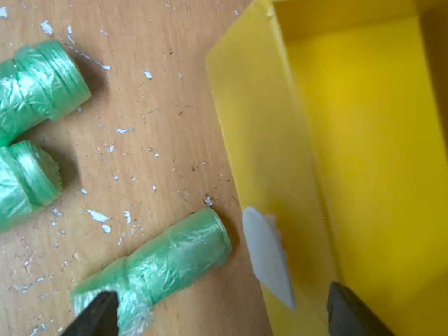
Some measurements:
Question: what's the side-to-side gap from the fingers to the green roll at (x=169, y=264)
Answer: left: 3.1 cm

Question: Moving forward 3.4 cm along where it's aimed, does the hand stay short of the green roll at (x=169, y=264)? Yes or no?
Answer: yes

